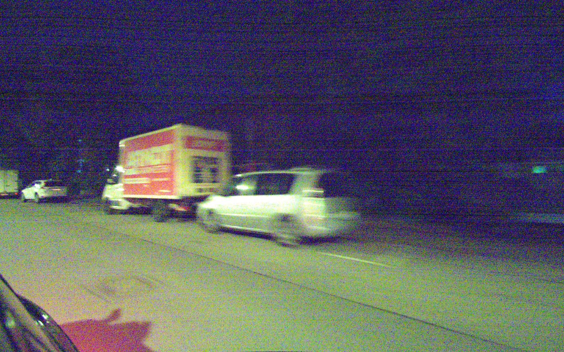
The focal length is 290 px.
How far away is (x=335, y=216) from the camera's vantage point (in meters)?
6.19

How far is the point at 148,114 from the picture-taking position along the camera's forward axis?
2939cm

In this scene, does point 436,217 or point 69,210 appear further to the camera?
point 69,210

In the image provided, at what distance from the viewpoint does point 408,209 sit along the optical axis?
9190 mm

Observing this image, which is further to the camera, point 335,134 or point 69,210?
point 69,210

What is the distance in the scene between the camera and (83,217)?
12.6 m

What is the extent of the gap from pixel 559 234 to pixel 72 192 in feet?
109

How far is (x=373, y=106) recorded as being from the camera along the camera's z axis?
8.08 metres

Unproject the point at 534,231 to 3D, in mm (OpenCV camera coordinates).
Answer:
(6694, 1439, 7633)

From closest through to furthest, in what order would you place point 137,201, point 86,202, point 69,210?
point 137,201 < point 69,210 < point 86,202

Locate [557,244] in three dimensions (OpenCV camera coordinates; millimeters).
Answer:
(5837, 1404, 6100)

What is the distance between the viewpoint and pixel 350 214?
6585 millimetres

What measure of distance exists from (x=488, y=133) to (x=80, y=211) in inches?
703

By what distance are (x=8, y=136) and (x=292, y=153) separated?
36133 millimetres

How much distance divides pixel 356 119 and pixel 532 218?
229 inches

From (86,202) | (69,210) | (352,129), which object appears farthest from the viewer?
(86,202)

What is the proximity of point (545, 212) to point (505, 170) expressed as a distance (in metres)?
1.51

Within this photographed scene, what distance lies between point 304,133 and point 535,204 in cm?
722

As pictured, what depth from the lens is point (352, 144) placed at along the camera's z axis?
10.5 m

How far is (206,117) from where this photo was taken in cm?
2656

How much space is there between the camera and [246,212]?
7.18 m

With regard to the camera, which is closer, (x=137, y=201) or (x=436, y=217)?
(x=436, y=217)

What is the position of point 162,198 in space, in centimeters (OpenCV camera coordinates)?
(-393, 77, 1001)
